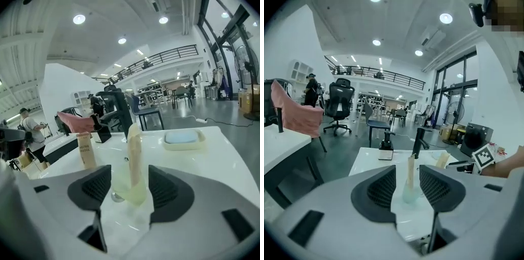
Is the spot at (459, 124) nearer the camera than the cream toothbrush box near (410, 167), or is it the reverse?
The cream toothbrush box near (410, 167).
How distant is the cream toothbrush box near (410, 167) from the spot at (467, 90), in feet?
13.4 feet.
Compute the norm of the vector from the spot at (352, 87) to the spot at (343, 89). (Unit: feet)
0.7 feet.
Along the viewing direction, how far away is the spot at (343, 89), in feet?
4.3 feet.
